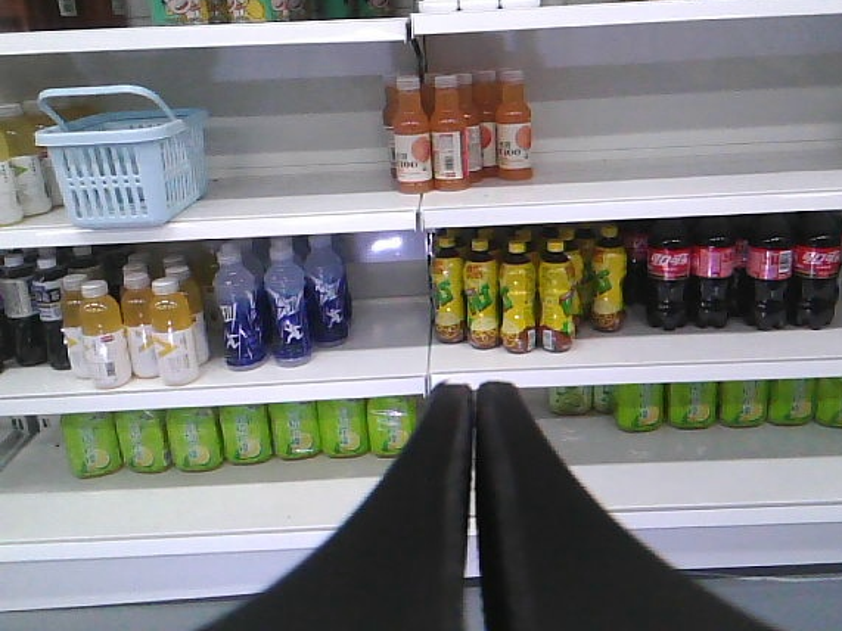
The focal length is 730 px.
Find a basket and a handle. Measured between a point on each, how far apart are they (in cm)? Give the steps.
Basket: at (129, 167), depth ≈ 109.4 cm
Handle: at (83, 92), depth ≈ 107.2 cm
Gap in the image plane ≈ 12.1 cm
Depth gap = 109.4 - 107.2 = 2.2 cm
Distance = sqrt(gap in the image plane^2 + depth gap^2) = sqrt(12.1^2 + 2.2^2) = 12.3 cm
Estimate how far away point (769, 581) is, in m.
1.315
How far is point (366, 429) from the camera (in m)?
1.466
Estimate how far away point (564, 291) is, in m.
1.268
